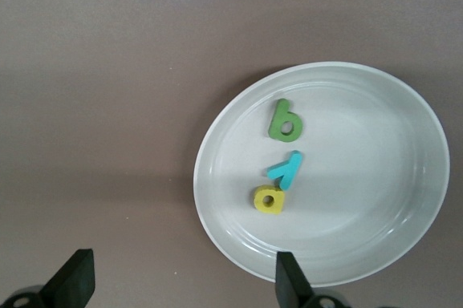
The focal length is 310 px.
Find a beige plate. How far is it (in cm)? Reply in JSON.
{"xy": [383, 217], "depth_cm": 26.8}
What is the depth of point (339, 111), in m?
0.244
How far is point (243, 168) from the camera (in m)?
0.266
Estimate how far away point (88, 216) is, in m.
0.304
